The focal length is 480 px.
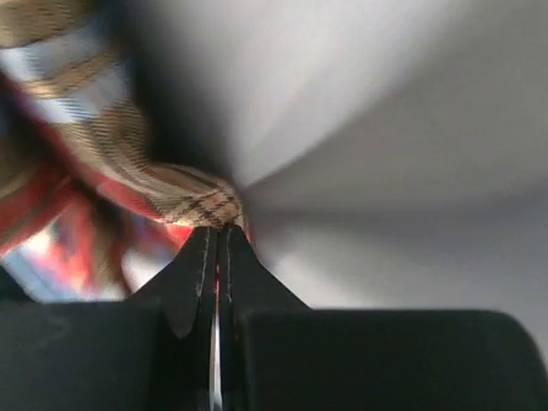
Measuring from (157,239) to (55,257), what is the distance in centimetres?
4.3

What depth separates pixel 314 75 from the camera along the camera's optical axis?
0.097m

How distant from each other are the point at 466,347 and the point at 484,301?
0.085 m

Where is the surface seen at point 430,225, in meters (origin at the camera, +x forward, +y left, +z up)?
(0.106, -0.033, -0.004)

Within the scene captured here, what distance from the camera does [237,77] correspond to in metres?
0.112

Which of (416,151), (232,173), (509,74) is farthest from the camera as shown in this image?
(232,173)

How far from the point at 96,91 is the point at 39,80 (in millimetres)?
13

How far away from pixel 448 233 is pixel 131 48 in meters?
0.096

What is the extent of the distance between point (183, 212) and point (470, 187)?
0.242ft

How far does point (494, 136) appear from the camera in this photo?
0.270 ft

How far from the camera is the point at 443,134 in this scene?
0.290 ft

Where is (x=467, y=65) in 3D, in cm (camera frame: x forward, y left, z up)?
(7.7, -3.0, 2.2)

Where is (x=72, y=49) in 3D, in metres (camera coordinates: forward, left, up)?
(0.107, 0.047, 0.037)

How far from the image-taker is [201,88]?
4.88 inches

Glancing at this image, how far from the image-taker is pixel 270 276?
99mm

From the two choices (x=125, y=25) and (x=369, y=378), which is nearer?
(x=369, y=378)

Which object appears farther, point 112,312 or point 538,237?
point 538,237

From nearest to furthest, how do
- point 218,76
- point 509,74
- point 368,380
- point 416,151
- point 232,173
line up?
point 368,380
point 509,74
point 416,151
point 218,76
point 232,173

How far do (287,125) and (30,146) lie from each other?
2.99 inches

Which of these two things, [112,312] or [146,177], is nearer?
[112,312]

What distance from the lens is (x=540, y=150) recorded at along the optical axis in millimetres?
79

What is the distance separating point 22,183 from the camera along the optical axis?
0.131 meters

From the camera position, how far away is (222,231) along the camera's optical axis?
0.134 metres
